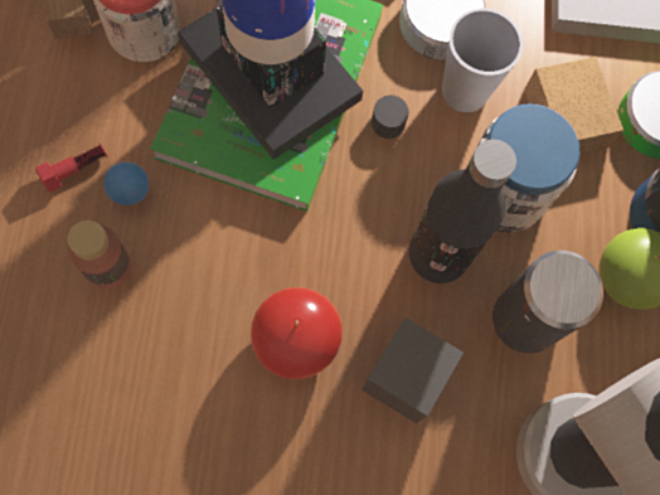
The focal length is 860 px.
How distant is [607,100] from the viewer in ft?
2.71

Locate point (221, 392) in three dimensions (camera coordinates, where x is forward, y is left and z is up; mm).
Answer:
(770, 96, -128)

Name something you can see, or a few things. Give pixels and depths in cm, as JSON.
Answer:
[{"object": "bolt", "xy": [67, 168], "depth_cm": 80.4}, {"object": "box", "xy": [578, 101], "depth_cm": 82.4}, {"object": "can", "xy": [548, 301], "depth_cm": 68.2}, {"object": "jar", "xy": [537, 161], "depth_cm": 72.7}]

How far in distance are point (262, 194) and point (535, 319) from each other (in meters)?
0.29

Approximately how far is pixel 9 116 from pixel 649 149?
61.9 cm

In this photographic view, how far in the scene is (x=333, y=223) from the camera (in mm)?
821

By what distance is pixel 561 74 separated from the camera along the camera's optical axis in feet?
2.73

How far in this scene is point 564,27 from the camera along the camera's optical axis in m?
0.88

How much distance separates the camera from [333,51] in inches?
33.38

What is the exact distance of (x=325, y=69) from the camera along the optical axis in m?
0.82

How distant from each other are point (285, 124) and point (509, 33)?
22.4 centimetres

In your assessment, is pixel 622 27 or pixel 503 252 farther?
pixel 622 27

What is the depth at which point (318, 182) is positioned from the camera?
0.82 m

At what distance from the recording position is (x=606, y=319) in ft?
2.64

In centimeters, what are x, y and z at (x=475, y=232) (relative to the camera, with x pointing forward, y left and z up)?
(66.9, -11.4, 1.2)

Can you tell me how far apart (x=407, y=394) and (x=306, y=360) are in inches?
3.48
